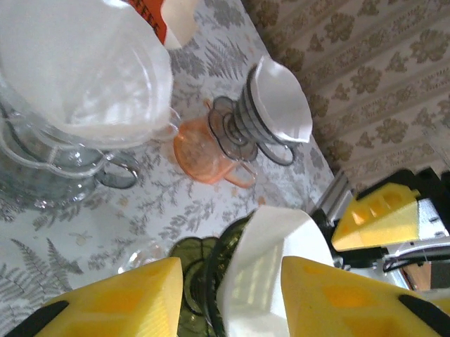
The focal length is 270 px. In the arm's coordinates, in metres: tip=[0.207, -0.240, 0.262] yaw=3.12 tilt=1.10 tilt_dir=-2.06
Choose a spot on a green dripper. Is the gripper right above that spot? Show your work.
Green dripper: at (195, 277)
Going straight down, the gripper lands at: (61, 293)
Gap right in the image ≈ 0.083 m
Gap up in the image ≈ 0.012 m
Image right, in the arm's axes = (cos(yaw), sin(yaw)) = (cos(3.12), sin(3.12)) = (-1.000, 0.022)
Image up, in the arm's axes = (-sin(yaw), cos(yaw)) = (-0.022, -1.000)
Move = gap right × image right + gap up × image up = 0.083 × (-1.000, 0.022) + 0.012 × (-0.022, -1.000) = (-0.083, -0.010) m
Target = tip + move = (0.207, -0.240) + (-0.083, -0.010) = (0.124, -0.250) m
Distance to move = √((-0.083)² + (-0.010)²) = 0.084 m
Lined up (within 0.02 m)? 0.084 ≥ 0.02, so no
